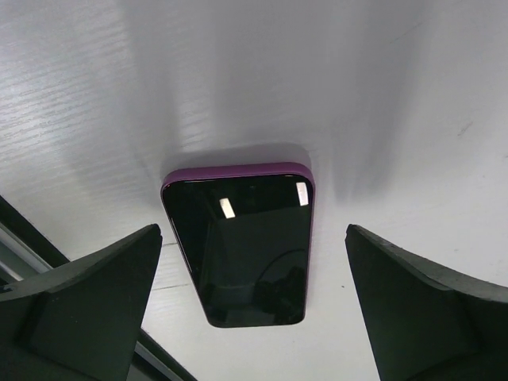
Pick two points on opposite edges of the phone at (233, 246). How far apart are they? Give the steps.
Real size ≈ 6.8 cm
Edges: (181, 249), (309, 242)
Apparent size = sqrt((309 - 181)^2 + (249 - 242)^2) = 128 px
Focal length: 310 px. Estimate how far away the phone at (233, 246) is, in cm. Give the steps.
Distance from the camera = focal length * real size / apparent size = 310 * 6.8 / 128 = 16.5 cm
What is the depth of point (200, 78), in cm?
11.6
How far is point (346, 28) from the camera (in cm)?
10.6
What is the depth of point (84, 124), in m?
0.128
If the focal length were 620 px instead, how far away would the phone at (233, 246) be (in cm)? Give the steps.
Distance from the camera = focal length * real size / apparent size = 620 * 6.8 / 128 = 32.9 cm
